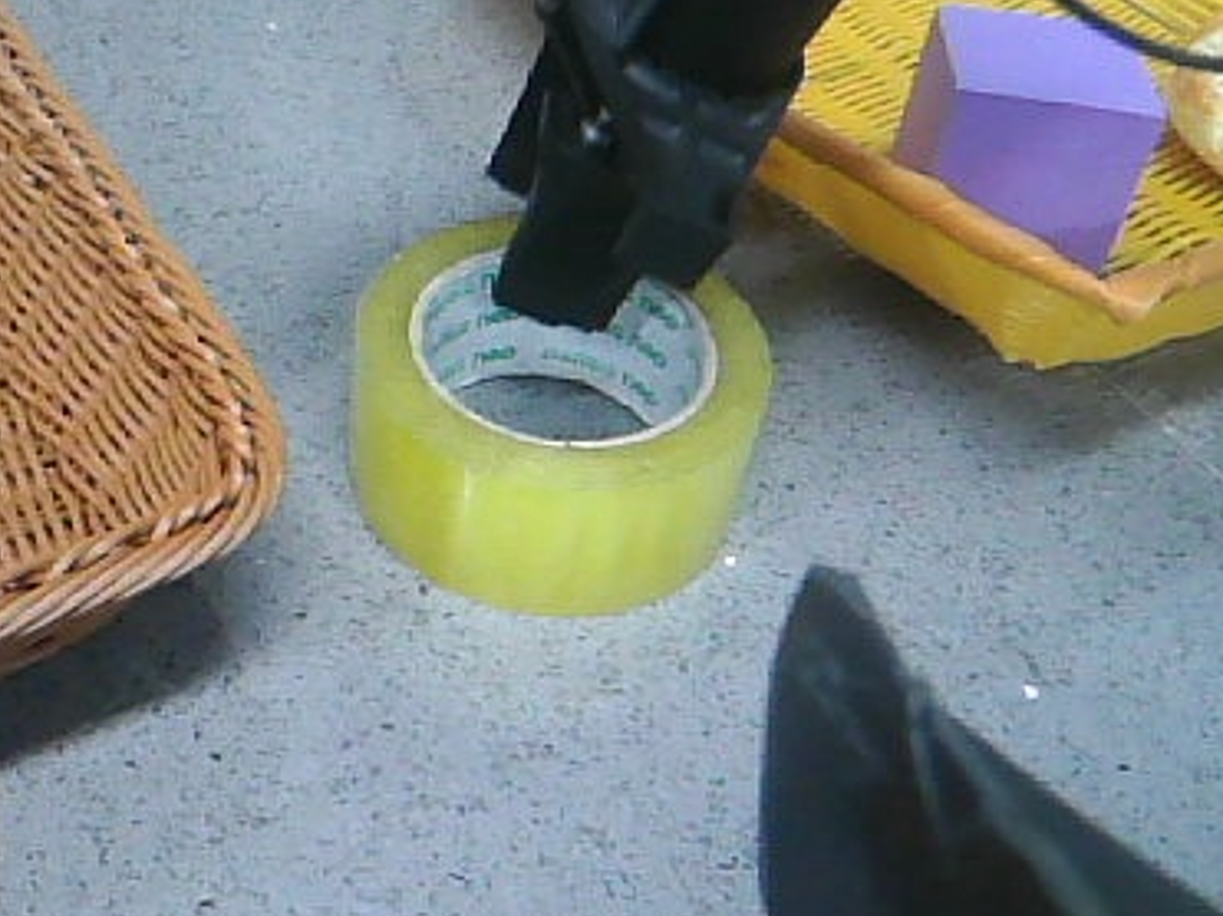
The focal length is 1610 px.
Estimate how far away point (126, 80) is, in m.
0.591
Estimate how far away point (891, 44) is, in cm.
63.1
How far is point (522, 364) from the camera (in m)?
0.482
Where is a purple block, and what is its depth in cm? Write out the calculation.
Pixel: (1033, 130)
Opposite edges: (922, 64), (1143, 175)
Apparent span = sqrt((1143 - 922)^2 + (175 - 64)^2) = 247 px
Real span: about 7.2 cm
Depth = focal length * real span / apparent span = 1610 * 7.2 / 247 = 46.9 cm
